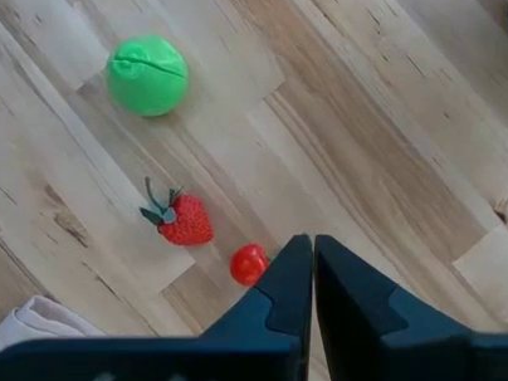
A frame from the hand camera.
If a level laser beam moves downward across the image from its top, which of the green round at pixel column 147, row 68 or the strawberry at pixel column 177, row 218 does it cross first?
The green round
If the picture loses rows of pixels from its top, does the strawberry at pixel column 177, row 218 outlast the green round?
Yes
